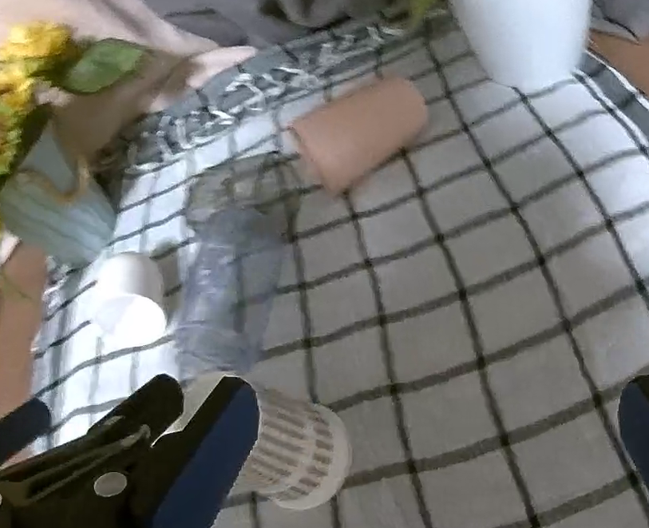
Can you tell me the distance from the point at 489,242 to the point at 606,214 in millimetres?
87

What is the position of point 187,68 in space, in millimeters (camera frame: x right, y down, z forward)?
(-193, -254, 607)

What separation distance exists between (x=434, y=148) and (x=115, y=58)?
0.363 meters

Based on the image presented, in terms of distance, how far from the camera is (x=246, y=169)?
0.479 meters

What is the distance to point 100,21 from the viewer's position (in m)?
0.498

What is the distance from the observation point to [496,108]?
40.8 centimetres

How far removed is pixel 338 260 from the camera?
0.389 m

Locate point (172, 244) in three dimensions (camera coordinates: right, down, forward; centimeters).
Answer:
(-16.1, -1.9, 50.0)

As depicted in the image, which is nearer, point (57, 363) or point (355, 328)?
point (355, 328)

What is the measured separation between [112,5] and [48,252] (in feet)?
0.997

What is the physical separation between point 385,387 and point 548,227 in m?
0.159

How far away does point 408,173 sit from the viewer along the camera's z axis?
409 mm

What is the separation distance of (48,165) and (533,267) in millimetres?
483

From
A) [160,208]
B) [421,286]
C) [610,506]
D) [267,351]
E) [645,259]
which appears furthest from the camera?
[160,208]

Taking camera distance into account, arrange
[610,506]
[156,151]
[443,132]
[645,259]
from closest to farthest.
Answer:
[610,506] → [645,259] → [443,132] → [156,151]

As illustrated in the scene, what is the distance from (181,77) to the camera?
60.9 cm

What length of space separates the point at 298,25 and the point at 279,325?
372 mm

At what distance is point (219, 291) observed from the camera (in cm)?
33.5

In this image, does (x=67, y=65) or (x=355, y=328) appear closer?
(x=355, y=328)

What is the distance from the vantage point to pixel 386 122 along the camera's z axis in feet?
1.286

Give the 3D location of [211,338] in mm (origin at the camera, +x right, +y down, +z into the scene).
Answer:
(-78, 50, 325)

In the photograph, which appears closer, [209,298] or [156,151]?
[209,298]

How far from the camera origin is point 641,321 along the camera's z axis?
0.828ft
